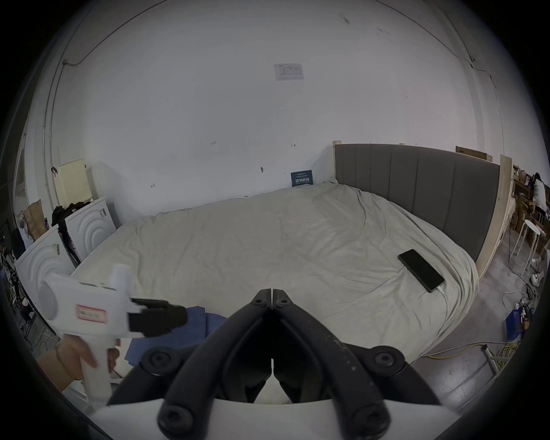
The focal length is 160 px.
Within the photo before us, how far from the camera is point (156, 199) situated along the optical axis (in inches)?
46.89

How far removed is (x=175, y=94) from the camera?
2.880 ft

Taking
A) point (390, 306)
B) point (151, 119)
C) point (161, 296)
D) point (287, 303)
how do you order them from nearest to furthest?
point (287, 303), point (390, 306), point (161, 296), point (151, 119)

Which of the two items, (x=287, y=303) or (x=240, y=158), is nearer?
(x=287, y=303)

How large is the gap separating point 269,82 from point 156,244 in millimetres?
1330

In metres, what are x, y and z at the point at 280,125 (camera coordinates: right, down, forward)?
(0.036, -0.726, 1.104)

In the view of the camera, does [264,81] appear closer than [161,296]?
No

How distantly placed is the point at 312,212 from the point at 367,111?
3.949ft

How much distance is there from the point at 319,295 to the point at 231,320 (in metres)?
0.328

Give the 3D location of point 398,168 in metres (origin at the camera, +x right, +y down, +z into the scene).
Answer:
(0.512, -0.215, 0.524)

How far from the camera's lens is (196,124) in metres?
1.019

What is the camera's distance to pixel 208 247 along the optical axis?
0.595 meters

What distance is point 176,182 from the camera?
3.832ft

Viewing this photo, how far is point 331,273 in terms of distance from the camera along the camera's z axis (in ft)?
1.309

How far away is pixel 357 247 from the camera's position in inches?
18.22

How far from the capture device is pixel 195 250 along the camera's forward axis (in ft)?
1.913

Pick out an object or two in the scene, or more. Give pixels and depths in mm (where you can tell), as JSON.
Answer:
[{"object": "shirt", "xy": [205, 321]}, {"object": "black phone", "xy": [421, 270]}, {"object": "grey headboard", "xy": [416, 190], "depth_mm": 448}]

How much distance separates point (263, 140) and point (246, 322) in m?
1.259
